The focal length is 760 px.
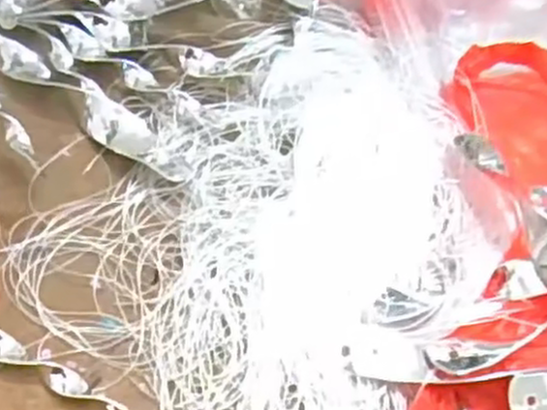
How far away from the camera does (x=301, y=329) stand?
1.200ft

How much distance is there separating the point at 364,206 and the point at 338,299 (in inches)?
2.41

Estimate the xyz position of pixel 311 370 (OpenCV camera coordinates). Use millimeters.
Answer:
(17, 78, 356)

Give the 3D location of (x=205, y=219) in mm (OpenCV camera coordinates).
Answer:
(-35, 8, 394)

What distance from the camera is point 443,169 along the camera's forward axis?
44.0cm

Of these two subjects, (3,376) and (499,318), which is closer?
(3,376)

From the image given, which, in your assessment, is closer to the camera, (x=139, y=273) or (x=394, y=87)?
(x=139, y=273)

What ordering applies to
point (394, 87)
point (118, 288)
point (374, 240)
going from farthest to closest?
point (394, 87) → point (374, 240) → point (118, 288)

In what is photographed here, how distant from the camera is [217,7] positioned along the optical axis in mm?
485

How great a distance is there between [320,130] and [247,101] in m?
0.05

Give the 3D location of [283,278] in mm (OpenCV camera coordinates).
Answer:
(4, 37, 381)

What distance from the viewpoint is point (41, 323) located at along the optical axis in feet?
1.14

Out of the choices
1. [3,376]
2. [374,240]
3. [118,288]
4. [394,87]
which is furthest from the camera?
[394,87]

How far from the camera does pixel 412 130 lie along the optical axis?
44.9cm

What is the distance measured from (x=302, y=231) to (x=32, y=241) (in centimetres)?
13.8

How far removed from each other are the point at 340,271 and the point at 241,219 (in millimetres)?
57

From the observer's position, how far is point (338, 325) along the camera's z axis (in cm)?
37.0

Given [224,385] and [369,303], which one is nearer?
[224,385]

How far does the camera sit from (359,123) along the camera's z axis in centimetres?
44.4

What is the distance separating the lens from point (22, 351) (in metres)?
0.34

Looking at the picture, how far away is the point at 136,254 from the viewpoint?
1.242 feet

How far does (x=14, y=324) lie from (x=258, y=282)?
0.12m

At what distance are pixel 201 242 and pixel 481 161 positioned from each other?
0.526 feet
